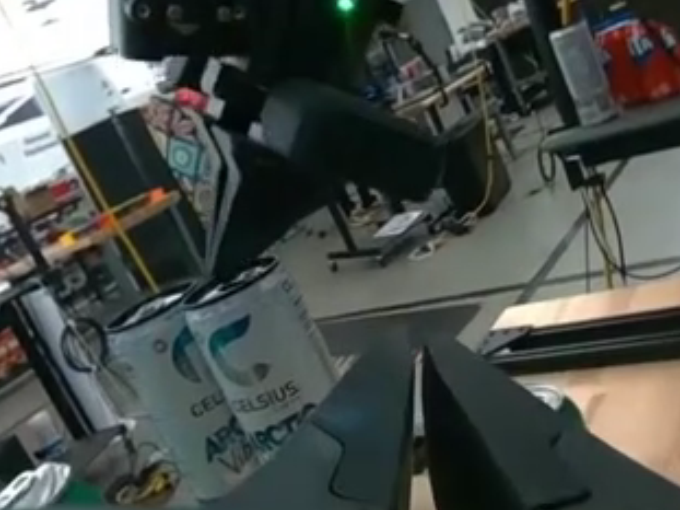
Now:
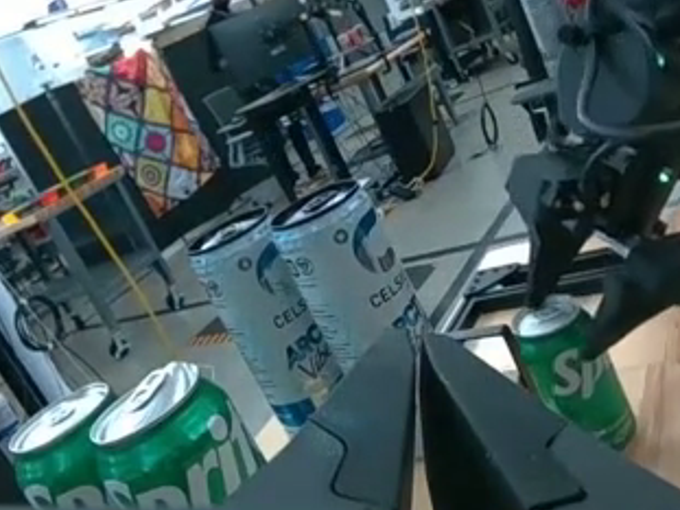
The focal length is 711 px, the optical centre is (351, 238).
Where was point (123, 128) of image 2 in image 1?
[184, 153]
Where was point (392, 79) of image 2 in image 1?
[450, 112]
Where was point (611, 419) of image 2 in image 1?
out of view
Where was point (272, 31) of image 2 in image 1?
hidden
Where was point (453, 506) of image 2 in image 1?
on the gripper
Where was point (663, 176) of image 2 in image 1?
moved
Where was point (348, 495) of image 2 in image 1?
on the gripper
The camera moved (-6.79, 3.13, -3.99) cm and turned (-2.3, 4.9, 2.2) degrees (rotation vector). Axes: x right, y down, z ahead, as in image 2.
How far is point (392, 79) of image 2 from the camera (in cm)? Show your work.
Match in image 1: (450, 112)
Lens distortion: small
With the camera's turn undone = (450, 112) rotated by (2.3, -4.9, -2.2) degrees = (384, 81)
Shift in x = 384 - 392 = -8 px, too small to triangulate
Depth by eye ≈ 523.5 cm
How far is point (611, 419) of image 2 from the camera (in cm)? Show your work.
Match in image 1: out of view, so can't triangulate
Depth by eye ≈ 53.0 cm
